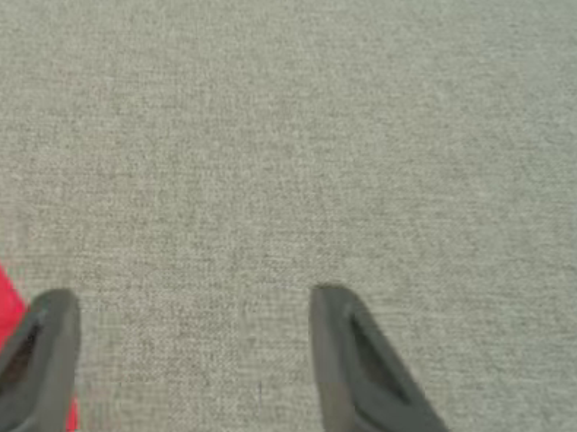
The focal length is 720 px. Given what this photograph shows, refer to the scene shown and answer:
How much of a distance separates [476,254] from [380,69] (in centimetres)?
9.2

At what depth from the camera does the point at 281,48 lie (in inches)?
10.48

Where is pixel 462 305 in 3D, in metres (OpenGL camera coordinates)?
(0.042, -0.022, -0.183)

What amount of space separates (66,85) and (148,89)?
0.027 metres

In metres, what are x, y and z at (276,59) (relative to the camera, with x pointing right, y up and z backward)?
(-0.005, 0.055, -0.260)

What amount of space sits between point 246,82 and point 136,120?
0.043m

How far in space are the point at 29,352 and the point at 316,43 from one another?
0.671ft

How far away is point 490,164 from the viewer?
229 millimetres

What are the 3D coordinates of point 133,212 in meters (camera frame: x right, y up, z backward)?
(-0.041, 0.001, -0.190)

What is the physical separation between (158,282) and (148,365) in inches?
0.96

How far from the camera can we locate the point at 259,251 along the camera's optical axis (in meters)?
0.186

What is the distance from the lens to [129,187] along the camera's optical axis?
197mm

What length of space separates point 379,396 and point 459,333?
0.088 metres

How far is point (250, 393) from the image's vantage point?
0.156m

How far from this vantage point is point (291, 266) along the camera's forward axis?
18.4 centimetres

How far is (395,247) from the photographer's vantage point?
19.5cm

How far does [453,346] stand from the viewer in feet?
0.570

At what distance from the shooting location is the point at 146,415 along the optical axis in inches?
5.80
